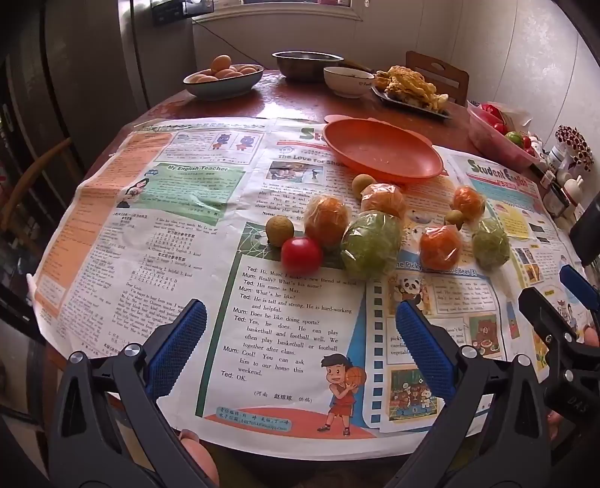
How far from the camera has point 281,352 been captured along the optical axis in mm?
136

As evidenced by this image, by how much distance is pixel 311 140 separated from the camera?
0.942 feet

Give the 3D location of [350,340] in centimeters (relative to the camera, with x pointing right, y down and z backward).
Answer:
(3.4, 6.8, -14.4)

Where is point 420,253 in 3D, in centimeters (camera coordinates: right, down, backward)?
(10.2, 1.1, -17.7)

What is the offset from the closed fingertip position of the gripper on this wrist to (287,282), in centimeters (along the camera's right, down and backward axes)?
(-0.9, -0.4, -3.8)

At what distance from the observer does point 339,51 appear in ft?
3.12

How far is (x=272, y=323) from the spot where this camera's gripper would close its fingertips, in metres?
0.03

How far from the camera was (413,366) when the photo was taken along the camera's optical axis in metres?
0.13

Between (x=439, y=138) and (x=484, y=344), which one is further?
(x=439, y=138)

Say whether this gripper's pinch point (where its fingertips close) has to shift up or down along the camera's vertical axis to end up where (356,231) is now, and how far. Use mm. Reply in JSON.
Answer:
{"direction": "up", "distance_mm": 41}

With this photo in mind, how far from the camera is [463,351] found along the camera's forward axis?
61 mm

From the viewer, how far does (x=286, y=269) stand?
6.45 inches

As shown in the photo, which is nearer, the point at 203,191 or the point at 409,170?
the point at 203,191

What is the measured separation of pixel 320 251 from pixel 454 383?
12.4 centimetres

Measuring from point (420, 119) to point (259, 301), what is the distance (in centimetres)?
48.6

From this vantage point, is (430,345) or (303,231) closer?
(430,345)

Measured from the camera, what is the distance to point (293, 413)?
0.367ft

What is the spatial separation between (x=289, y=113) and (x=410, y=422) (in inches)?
16.73

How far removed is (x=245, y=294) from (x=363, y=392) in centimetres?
10.6

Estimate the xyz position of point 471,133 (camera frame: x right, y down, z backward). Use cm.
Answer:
(37.2, -23.1, -35.9)

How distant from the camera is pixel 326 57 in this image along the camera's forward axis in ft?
1.67

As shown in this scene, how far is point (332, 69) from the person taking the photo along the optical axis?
1.404 feet

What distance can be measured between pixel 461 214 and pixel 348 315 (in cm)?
15.8

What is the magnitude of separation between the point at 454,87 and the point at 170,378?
1502mm

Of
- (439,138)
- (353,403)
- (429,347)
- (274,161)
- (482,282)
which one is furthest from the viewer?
(439,138)

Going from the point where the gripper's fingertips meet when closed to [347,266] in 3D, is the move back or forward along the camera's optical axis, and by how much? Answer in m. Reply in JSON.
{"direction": "forward", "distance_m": 0.026}

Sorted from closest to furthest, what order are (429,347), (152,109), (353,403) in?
(429,347), (353,403), (152,109)
